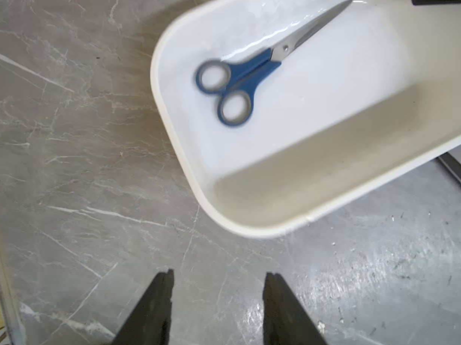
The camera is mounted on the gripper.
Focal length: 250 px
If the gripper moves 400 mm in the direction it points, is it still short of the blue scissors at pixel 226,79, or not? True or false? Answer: False
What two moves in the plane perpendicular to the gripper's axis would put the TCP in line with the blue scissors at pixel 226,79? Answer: Right by 12 mm, up by 29 mm
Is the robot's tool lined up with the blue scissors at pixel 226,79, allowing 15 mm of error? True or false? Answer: False
